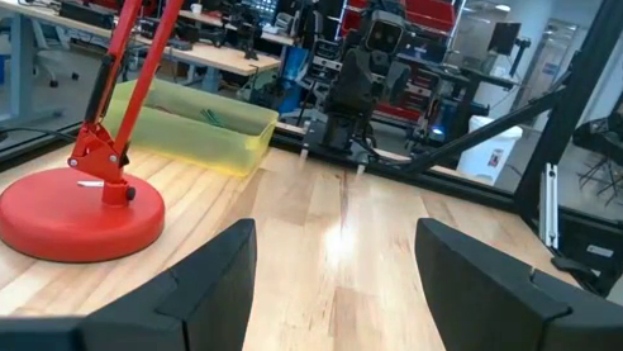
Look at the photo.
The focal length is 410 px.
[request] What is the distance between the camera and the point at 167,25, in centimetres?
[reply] 33.9
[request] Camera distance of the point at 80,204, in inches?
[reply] 14.9
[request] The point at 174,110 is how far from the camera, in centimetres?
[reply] 74.9
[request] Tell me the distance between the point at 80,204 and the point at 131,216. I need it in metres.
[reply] 0.047
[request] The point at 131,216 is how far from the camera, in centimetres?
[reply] 38.5
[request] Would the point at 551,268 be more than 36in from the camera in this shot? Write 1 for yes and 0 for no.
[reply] 0
